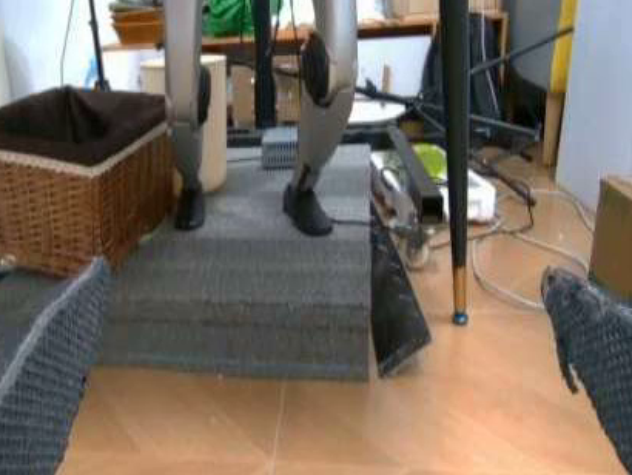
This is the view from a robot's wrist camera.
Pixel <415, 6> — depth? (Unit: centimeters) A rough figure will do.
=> About 211 centimeters from the camera.
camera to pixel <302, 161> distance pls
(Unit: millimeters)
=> Close to 1074 millimeters.
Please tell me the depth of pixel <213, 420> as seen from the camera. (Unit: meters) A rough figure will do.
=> Approximately 0.78 meters.
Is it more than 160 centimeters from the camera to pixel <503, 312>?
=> no
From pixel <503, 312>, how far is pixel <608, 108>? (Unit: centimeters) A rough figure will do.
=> 67 centimeters
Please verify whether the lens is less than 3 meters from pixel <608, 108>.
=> yes
